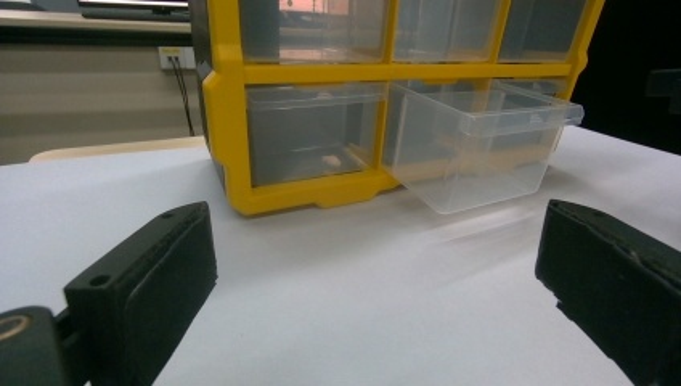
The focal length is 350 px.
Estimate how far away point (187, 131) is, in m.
1.422
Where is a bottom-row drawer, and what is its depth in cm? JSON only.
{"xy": [474, 132], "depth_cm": 22.6}
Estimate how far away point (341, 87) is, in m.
0.270
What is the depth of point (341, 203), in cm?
31.3
